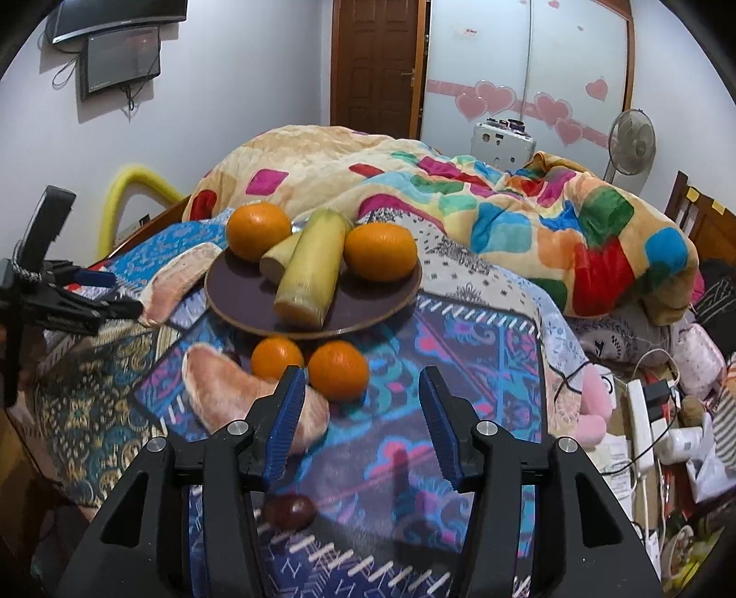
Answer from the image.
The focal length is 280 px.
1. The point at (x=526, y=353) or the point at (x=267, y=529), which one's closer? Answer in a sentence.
The point at (x=267, y=529) is the nearer one.
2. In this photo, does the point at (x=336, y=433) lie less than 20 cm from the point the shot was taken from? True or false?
true
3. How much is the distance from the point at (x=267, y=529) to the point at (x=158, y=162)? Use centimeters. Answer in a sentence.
I get 152.7 cm.
